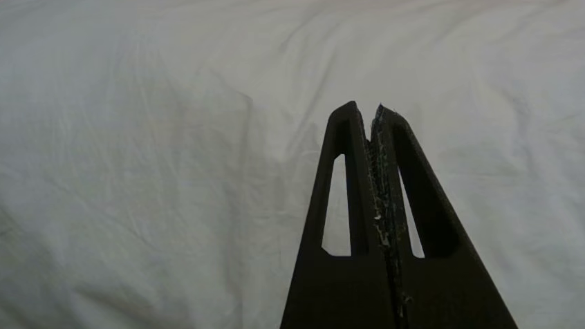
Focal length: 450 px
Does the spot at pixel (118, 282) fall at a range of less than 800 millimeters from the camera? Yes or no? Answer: Yes.
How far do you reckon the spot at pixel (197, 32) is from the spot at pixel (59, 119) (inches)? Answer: Straight line: 6.0 inches.
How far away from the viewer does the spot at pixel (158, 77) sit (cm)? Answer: The depth is 42.3 centimeters.
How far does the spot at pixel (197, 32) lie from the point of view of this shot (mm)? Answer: It's 449 millimeters away.
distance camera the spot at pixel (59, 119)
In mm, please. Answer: About 434 millimeters.
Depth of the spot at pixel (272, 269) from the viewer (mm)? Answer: Roughly 411 millimeters.
